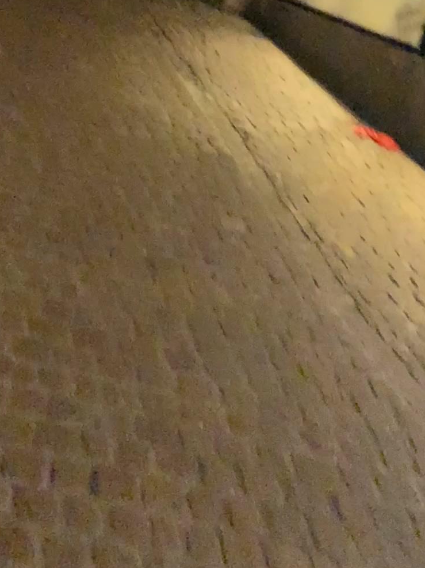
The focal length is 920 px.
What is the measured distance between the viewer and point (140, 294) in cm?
278

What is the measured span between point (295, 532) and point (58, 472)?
0.54m

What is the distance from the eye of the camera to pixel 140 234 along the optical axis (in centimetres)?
314

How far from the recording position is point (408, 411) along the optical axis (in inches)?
106

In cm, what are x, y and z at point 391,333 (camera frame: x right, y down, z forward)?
(58, 16, 307)

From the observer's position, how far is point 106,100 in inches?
165

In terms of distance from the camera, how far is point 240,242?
3.33 meters

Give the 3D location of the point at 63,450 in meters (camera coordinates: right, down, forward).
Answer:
(-0.33, 0.36, 2.05)

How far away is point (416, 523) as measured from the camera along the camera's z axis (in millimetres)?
2279

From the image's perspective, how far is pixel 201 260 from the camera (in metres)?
3.12

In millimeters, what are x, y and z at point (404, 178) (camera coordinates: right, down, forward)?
(922, -510, 4447)

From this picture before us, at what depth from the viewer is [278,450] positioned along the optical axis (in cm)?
233

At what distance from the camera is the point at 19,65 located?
422 centimetres
